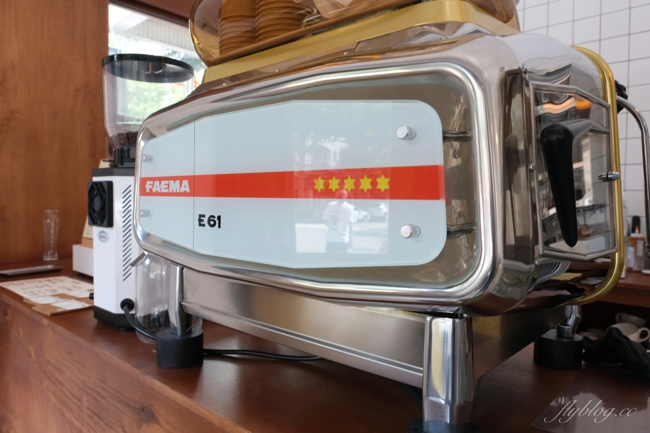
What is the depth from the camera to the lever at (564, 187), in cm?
40.2
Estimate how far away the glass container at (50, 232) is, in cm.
197.0
